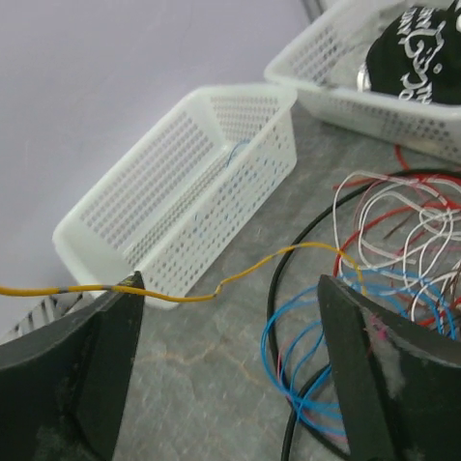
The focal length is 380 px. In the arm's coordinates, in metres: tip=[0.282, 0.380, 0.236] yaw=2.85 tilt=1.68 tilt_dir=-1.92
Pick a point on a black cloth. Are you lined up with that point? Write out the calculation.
Black cloth: at (452, 55)
Where the gripper would land, going straight down: (373, 449)
Gap right in the picture ≈ 0.179 m
Gap up in the picture ≈ 0.266 m
Picture right, in the arm's axes = (cos(yaw), sin(yaw)) = (cos(2.85), sin(2.85)) = (-0.958, 0.287)
Picture up, in the arm's axes = (-sin(yaw), cos(yaw)) = (-0.287, -0.958)
Move = gap right × picture right + gap up × picture up = 0.179 × (-0.958, 0.287) + 0.266 × (-0.287, -0.958) = (-0.248, -0.203) m
Goal = tip + move = (0.282, 0.380) + (-0.248, -0.203) = (0.034, 0.177) m
Length of the move = √((-0.248)² + (-0.203)²) = 0.320 m
Lined up (within 0.02 m)? 0.320 ≥ 0.02, so no
